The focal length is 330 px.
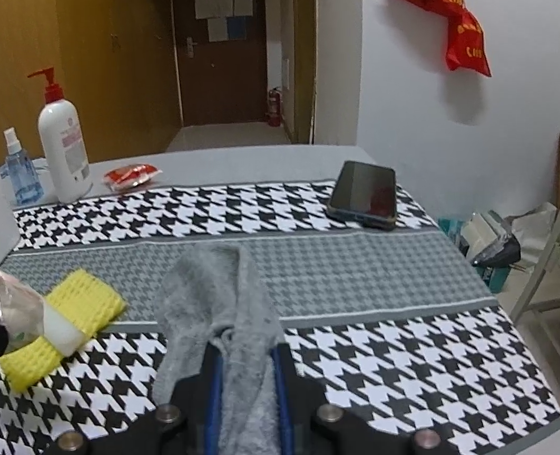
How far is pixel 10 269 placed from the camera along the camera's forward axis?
0.857ft

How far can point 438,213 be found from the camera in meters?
1.534

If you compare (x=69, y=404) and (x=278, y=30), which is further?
(x=278, y=30)

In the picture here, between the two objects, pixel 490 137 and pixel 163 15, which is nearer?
pixel 490 137

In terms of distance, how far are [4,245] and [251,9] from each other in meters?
3.775

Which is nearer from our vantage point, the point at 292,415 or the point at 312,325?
the point at 292,415

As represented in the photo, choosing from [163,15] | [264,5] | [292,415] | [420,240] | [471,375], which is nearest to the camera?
[292,415]

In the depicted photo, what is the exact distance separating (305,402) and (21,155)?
20.70 inches

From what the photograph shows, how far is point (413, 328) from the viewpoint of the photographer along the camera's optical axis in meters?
0.216

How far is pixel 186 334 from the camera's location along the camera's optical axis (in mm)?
131

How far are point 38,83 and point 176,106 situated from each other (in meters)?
2.400

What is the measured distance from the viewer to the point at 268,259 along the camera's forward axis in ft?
0.926

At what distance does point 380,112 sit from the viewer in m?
1.260

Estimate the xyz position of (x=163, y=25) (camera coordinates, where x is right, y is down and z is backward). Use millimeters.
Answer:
(-1112, -2127, -2687)

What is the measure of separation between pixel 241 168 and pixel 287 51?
3.000 metres

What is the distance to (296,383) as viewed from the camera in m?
0.089

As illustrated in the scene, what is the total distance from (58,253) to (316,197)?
1.000 ft

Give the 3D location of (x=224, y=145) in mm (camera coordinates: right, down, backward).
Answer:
(-526, -806, -3040)

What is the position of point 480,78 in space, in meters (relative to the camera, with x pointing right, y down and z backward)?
(0.938, -0.714, -1.171)

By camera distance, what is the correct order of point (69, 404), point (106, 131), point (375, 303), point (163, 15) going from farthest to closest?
point (163, 15) > point (106, 131) > point (375, 303) > point (69, 404)

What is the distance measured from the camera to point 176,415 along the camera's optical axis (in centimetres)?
6.9

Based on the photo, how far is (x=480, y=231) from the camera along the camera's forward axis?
4.504 feet

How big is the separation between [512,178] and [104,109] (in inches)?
91.34
